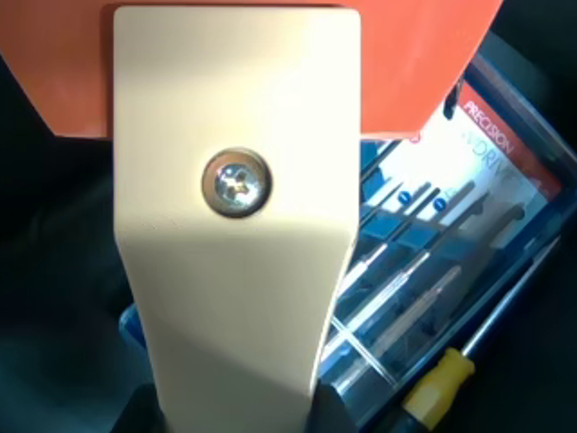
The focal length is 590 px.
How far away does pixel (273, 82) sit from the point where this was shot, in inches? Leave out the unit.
2.9
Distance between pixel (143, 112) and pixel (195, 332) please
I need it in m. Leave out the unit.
0.030
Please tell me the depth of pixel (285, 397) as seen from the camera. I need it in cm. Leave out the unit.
8.1
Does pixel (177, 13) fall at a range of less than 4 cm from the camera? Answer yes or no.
No
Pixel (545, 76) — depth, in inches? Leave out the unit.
7.5
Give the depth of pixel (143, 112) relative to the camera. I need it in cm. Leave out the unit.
7.2
